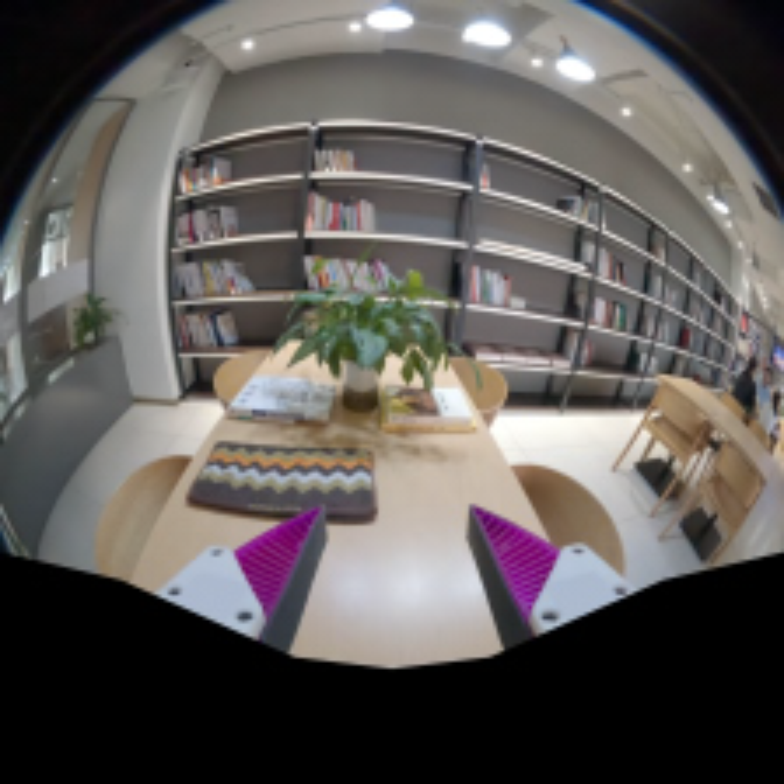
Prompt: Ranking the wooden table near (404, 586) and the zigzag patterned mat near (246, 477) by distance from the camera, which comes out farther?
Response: The zigzag patterned mat

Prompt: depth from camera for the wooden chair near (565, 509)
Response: Around 58.7 cm

